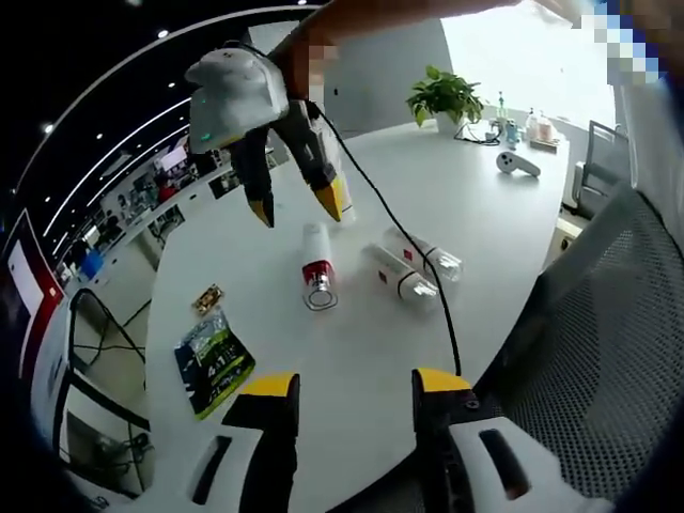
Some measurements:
(1) Which way, rightward or leftward in the camera's view, must the green packet at x=215, y=362 be slid to knock into the small bottle at x=412, y=288?
Solution: Rightward
(2) Suppose someone at the camera is told the small bottle at x=412, y=288 is leftward of the green packet at x=215, y=362. Were they told the truth?
Solution: No
